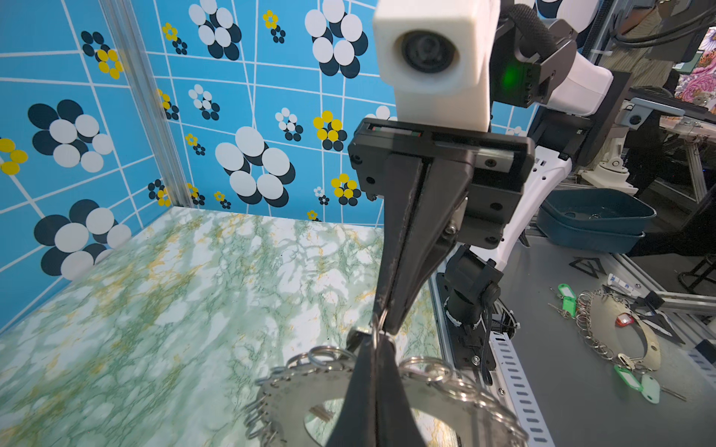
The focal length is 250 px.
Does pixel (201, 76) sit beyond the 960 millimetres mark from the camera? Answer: nope
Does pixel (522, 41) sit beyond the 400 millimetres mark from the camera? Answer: nope
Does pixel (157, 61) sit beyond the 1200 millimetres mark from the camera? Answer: nope
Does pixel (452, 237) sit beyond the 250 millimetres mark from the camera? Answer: nope
